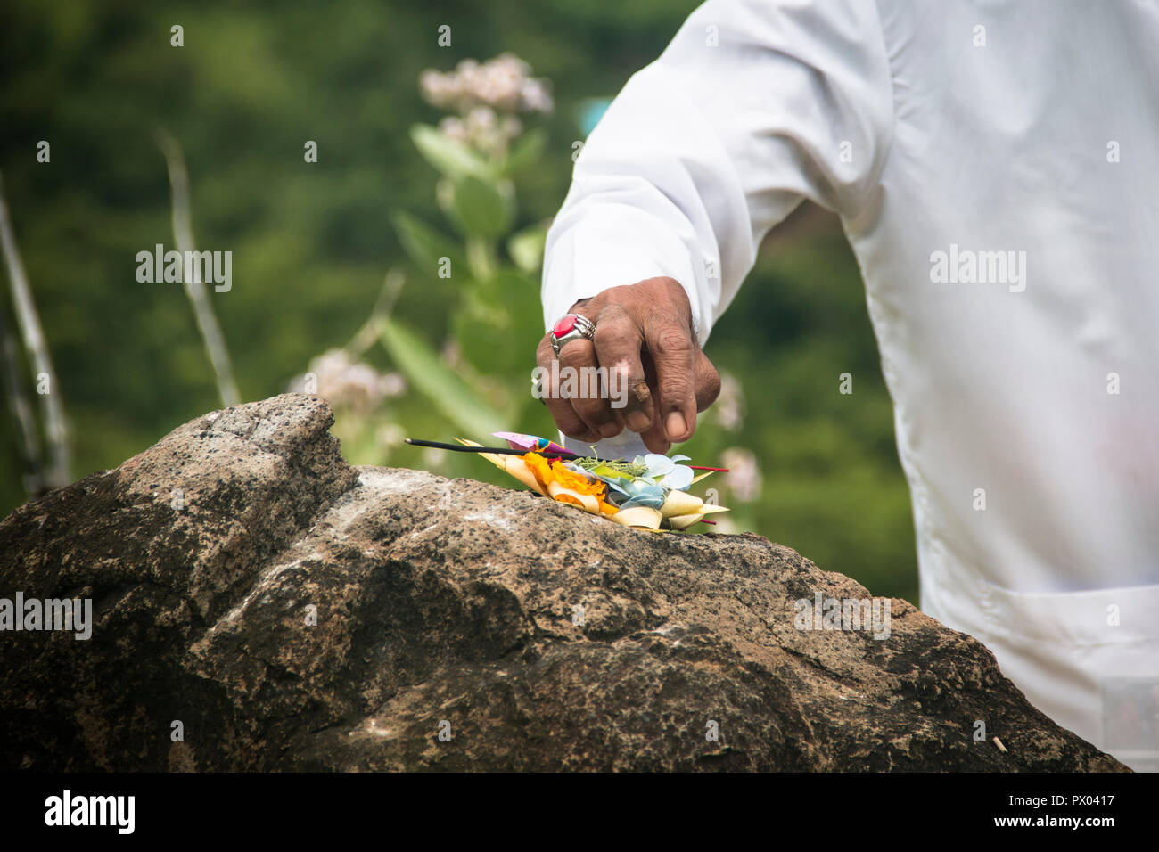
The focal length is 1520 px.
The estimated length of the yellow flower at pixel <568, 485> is 54 millimetres.
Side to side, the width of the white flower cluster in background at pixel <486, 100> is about 100 millimetres.
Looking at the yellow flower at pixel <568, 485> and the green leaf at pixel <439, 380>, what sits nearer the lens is the yellow flower.
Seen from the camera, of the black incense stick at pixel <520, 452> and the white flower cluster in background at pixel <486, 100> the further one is the white flower cluster in background.
